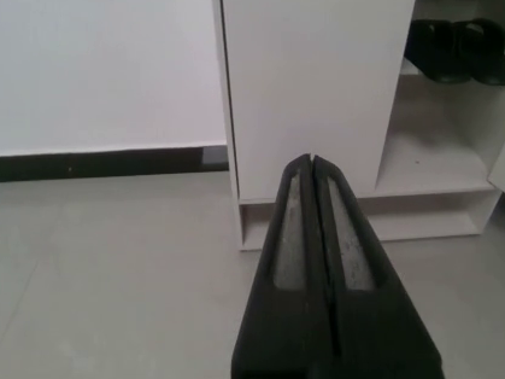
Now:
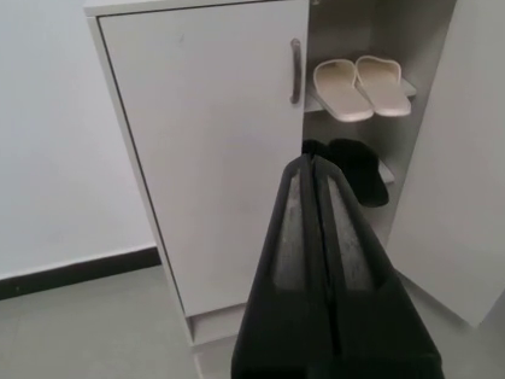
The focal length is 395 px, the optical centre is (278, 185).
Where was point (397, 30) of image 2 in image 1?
out of view
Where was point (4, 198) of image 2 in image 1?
[65, 49]
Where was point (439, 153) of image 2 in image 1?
out of view
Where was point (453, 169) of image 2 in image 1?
out of view
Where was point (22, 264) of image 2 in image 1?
[76, 141]
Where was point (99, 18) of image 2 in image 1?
out of view
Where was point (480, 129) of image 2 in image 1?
out of view
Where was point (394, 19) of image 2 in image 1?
out of view
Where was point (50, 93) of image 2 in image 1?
out of view
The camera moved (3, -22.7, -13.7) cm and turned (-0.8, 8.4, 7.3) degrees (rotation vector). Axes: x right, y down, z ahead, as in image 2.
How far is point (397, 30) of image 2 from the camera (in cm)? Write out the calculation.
In image 1: out of view, so can't triangulate
Estimated depth ≈ 68.9 cm
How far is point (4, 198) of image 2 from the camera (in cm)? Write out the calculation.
In image 1: (65, 49)
Lens distortion: small
Corrected for the turn = (65, 49) rotated by (0.8, -8.4, -7.3) degrees = (-36, 64)
Disparity in y = 64 - 198 = -134 px
Pixels from centre = 64 - 185 = -121 px
Depth = (focal length · move down - pixels from centre · move ahead) / disparity = (395 · (-22.7) - (-121) · (-13.7)) / (-134) = (-8966.5 - 1657.7) / (-134) = -10624.2 / (-134) = 79.3 cm
